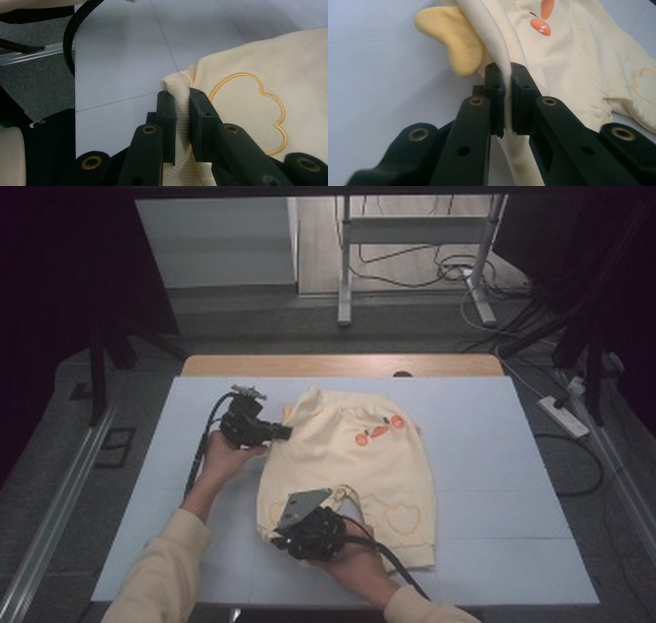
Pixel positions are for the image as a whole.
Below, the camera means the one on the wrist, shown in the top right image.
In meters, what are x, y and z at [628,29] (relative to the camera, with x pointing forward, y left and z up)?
(0.309, -0.256, 0.117)

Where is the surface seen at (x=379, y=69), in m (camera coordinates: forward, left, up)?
(0.143, 0.096, 0.019)

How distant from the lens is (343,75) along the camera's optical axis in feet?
0.43

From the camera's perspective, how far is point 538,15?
0.752ft

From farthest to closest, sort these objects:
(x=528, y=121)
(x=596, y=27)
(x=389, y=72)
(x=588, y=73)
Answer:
(x=596, y=27) → (x=588, y=73) → (x=389, y=72) → (x=528, y=121)

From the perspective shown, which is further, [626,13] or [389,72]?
[626,13]

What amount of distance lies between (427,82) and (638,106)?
26.9 centimetres

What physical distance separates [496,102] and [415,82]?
93mm

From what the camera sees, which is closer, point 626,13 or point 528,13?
point 528,13

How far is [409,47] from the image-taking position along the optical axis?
0.525ft

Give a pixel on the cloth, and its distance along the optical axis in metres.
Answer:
(498,43), 0.108 metres

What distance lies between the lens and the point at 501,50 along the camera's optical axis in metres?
0.11

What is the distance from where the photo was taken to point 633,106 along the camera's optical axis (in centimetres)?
22.0

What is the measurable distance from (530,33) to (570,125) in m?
0.17

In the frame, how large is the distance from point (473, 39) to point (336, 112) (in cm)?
11.3

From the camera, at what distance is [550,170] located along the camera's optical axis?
67mm

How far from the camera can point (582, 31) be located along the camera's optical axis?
246 millimetres

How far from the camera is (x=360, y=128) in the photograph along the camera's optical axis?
122 millimetres
